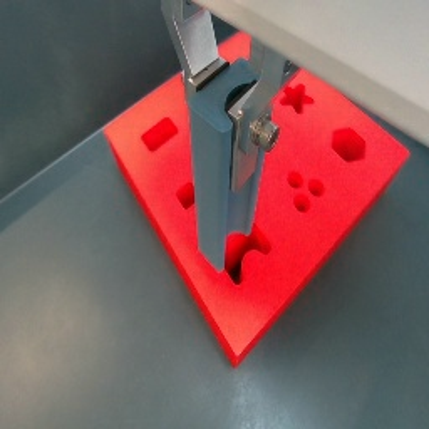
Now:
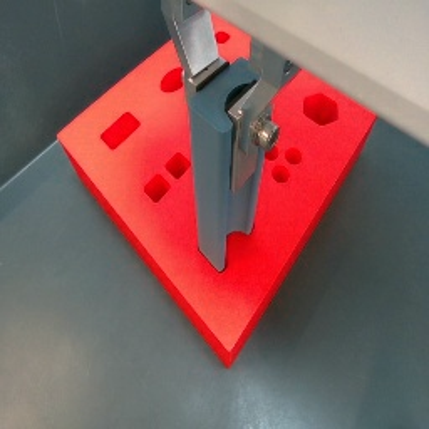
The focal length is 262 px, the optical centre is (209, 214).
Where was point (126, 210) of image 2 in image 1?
[158, 209]
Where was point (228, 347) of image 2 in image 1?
[237, 351]
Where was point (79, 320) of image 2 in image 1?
[108, 297]
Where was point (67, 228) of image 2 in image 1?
[104, 212]
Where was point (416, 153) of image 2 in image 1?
out of view
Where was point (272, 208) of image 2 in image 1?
[290, 233]
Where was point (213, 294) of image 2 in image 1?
[228, 301]
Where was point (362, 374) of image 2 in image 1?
[358, 404]
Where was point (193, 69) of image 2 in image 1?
moved
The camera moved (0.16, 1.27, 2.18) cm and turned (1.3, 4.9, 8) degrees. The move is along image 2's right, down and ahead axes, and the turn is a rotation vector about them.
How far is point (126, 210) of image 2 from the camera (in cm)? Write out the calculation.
In image 1: (158, 209)
Lens distortion: small
Corrected for the turn = (158, 209) rotated by (-1.3, -4.9, -8) degrees = (135, 224)
Parallax in y = 224 - 210 = 14 px
Pixels from centre = 224 - 214 = 10 px
Depth = (focal length · move down - pixels from centre · move ahead) / parallax = (262 · 1.27 - 10 · 2.18) / 14 = (332.74 - 21.8) / 14 = 310.94 / 14 = 22.2 cm
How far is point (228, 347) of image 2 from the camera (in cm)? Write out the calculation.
In image 1: (237, 351)
Lens distortion: small, but non-square pixels can throw off triangulation
Estimated depth ≈ 16.8 cm
